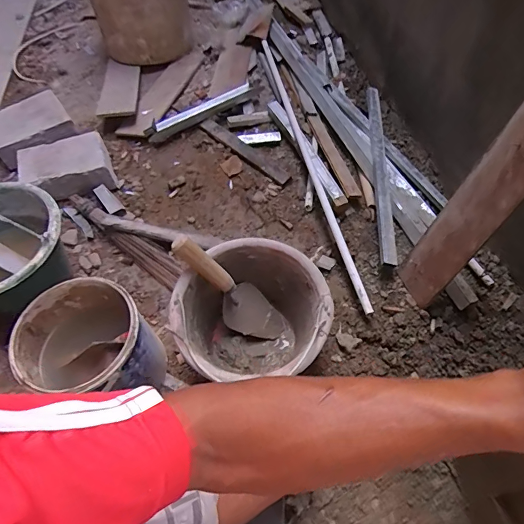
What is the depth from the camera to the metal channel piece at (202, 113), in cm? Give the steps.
Edges: (148, 138), (253, 86)
Physical span across the line of sight ≈ 32.2 cm
Span in pixels = √((253 − 148)² + (138 − 86)²) = 117 px
Focal length ≈ 410 px
Distance from the camera = focal length × physical span / span in pixels = 410 × 32.2 / 117 = 112.8 cm
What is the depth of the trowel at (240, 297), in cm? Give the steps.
Edges: (174, 240), (274, 339)
Physical span across the line of sight ≈ 24.9 cm
Span in pixels = √((274 − 174)² + (339 − 240)²) = 141 px
Distance from the camera = focal length × physical span / span in pixels = 410 × 24.9 / 141 = 72.4 cm
